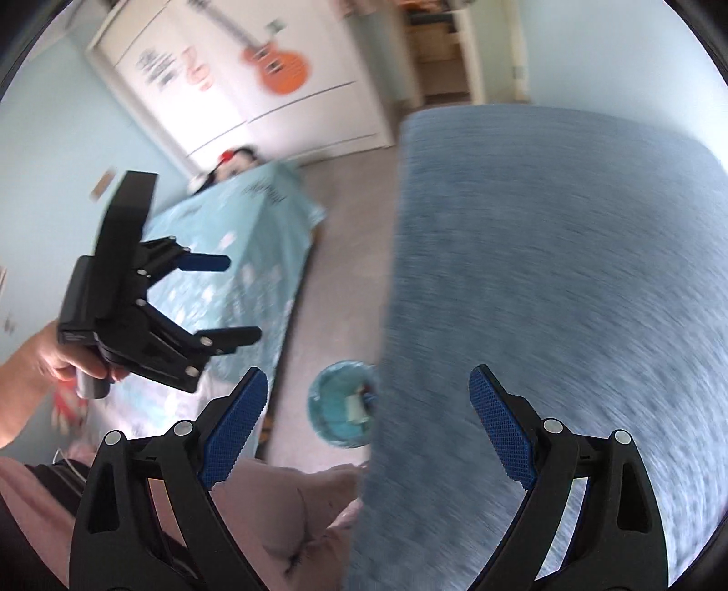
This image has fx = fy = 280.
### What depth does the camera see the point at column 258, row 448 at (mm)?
about 1007 mm

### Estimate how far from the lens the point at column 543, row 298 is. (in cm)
about 19.5 cm

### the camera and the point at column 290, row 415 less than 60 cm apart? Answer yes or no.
no

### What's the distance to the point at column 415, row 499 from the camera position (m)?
about 0.164 m

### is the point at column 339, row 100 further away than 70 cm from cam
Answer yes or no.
yes

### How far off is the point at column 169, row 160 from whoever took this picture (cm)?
about 171.5 cm

